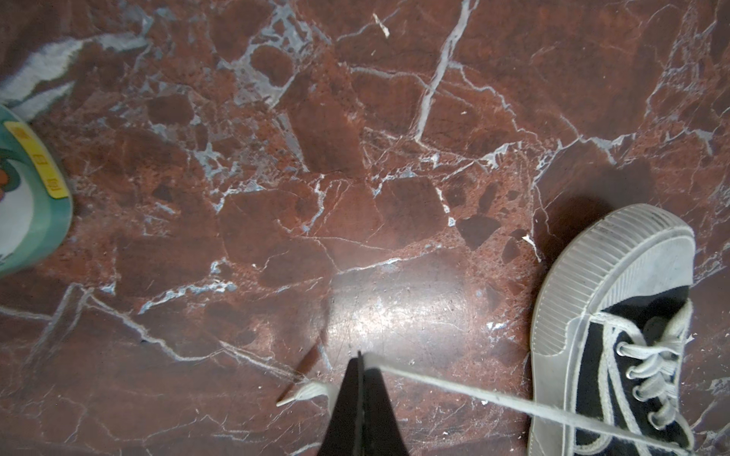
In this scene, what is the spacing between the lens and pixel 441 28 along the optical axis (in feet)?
0.456

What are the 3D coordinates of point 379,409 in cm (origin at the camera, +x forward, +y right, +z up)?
(6.9, 0.4, -4.6)

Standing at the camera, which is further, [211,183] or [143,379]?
[143,379]

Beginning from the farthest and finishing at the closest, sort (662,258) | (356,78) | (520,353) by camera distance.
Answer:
(520,353) → (662,258) → (356,78)

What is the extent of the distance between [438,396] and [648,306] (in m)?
0.158

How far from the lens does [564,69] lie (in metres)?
0.157

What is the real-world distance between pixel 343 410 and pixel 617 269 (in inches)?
7.45

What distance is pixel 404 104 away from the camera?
0.478ft

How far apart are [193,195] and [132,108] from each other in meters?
0.045

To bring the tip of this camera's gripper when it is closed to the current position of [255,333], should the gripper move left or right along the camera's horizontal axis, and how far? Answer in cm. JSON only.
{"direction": "left", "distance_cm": 6.9}

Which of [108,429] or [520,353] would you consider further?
[520,353]

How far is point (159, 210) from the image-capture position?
0.138m

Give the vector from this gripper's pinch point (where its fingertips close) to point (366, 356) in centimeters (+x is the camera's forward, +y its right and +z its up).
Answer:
(9.2, 0.3, -3.7)

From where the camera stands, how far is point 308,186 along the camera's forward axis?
14.8 cm

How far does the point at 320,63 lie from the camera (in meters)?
0.133

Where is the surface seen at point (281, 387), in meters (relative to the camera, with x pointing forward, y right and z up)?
(0.180, -0.058, -0.106)

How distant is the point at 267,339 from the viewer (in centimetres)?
16.9

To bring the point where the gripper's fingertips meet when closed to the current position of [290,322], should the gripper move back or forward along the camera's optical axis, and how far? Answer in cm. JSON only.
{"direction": "forward", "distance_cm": 7.4}

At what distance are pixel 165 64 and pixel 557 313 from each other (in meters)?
0.273

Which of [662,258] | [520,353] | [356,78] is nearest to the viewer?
[356,78]

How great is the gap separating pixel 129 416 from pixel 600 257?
319 millimetres

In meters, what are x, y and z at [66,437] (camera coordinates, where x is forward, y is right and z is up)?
(0.162, -0.188, -0.124)

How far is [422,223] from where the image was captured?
167mm

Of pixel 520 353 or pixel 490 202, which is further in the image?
pixel 520 353

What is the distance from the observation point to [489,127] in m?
0.159

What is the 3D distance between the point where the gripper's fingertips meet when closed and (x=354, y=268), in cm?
7.7

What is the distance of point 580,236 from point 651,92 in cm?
10.1
